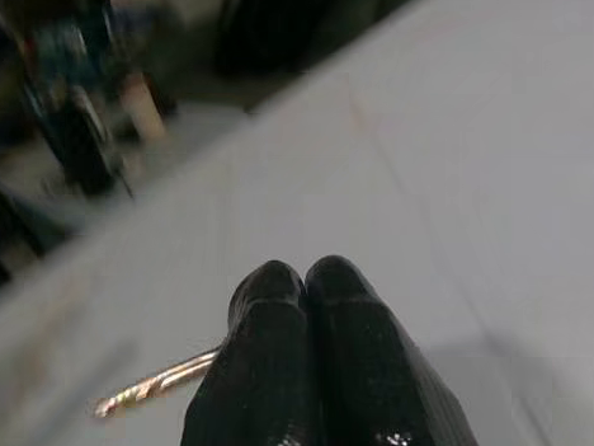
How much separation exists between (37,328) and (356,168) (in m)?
0.22

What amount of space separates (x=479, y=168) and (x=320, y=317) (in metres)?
0.25

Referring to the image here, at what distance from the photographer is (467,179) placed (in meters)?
0.30

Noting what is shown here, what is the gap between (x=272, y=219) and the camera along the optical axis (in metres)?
0.32

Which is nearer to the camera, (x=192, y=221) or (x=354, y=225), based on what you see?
(x=354, y=225)

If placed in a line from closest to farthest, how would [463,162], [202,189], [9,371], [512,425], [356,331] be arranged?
[356,331]
[512,425]
[9,371]
[463,162]
[202,189]

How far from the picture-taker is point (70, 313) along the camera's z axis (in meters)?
0.29

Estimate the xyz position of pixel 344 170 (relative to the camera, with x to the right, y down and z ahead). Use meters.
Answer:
(0.031, -0.034, 0.347)

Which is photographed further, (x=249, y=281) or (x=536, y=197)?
(x=536, y=197)

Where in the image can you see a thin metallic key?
(155, 383)

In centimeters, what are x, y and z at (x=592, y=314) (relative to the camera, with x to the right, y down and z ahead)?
(11.0, 3.4, 19.9)

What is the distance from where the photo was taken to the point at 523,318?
0.21 metres

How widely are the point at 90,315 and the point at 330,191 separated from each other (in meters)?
0.16

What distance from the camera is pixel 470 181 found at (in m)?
0.30

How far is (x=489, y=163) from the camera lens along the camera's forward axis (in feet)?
1.01

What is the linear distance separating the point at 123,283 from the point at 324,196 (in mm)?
134

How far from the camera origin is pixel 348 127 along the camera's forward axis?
0.40 meters

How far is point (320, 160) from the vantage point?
370mm
